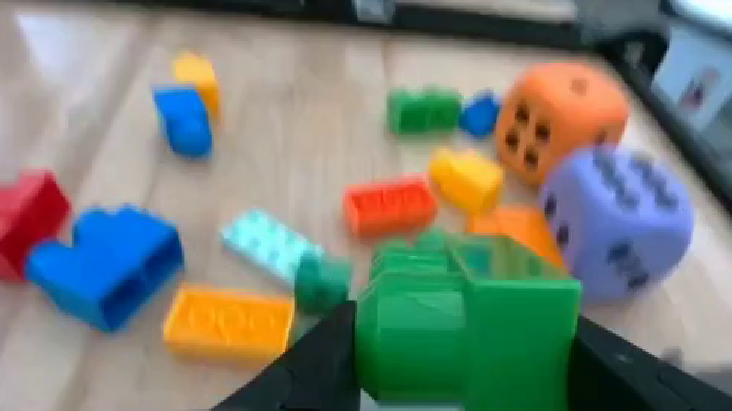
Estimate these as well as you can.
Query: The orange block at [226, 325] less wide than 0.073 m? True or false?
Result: true
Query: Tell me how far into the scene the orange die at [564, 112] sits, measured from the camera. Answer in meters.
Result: approximately 0.375 m
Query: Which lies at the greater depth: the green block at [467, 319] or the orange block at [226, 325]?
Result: the orange block
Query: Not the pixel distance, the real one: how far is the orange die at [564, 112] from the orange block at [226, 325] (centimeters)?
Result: approximately 28.6 cm
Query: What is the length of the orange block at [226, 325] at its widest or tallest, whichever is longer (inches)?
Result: approximately 2.5 in
